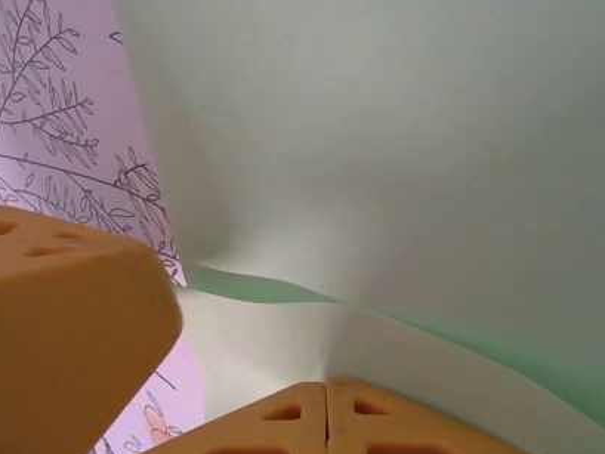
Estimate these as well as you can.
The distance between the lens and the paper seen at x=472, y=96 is 5.9 cm.
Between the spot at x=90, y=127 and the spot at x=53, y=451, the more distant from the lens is the spot at x=90, y=127.
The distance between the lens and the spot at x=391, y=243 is 7.4 cm.
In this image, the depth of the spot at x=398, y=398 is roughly 8.4 cm.
